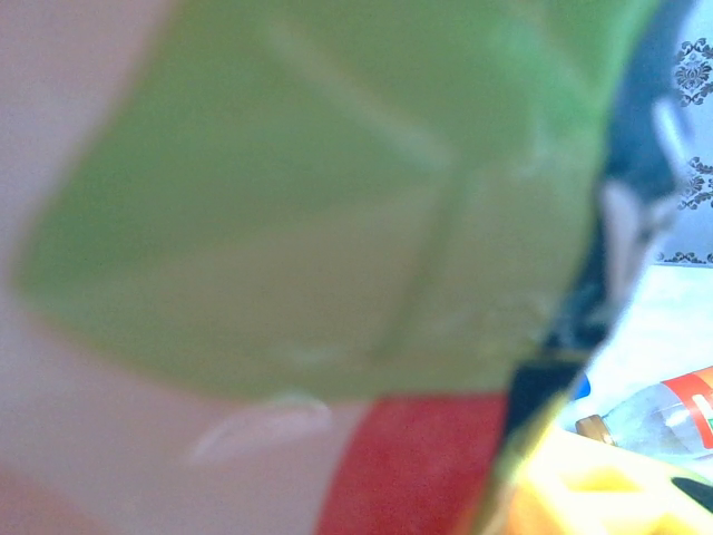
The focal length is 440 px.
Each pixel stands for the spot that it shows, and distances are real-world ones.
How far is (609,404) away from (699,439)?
87mm

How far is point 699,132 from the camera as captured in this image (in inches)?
19.55

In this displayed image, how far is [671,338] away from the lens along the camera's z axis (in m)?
0.44

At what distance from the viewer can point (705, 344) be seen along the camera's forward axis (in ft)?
1.38

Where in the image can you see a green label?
(313, 190)

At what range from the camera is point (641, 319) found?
47.4 centimetres

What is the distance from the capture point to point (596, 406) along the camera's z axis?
406 millimetres

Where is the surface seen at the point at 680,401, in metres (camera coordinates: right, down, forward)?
(0.248, 0.098, 0.324)

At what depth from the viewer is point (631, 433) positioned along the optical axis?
1.141ft

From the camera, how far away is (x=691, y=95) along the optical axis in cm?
48.2

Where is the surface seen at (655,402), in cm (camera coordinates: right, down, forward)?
(24.1, 10.4, 34.1)

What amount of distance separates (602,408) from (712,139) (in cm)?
34.3

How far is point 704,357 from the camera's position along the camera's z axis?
41.0 cm

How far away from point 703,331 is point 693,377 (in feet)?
0.45
